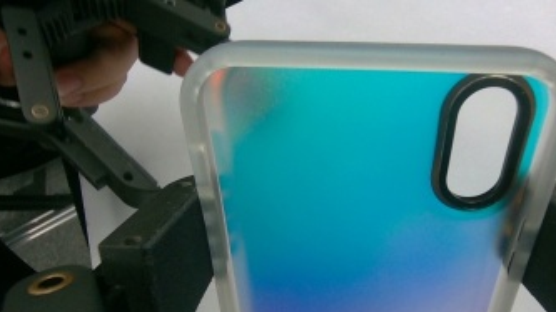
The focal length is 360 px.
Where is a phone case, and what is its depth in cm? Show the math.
Pixel: (356, 251)
Endpoints: (206, 220), (541, 220)
Apparent span = 541 - 206 = 335 px
Physical span ≈ 7.1 cm
Depth = focal length × physical span / apparent span = 360 × 7.1 / 335 = 7.6 cm
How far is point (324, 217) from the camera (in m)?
0.078
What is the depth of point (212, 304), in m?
0.241
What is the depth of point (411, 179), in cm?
7.2
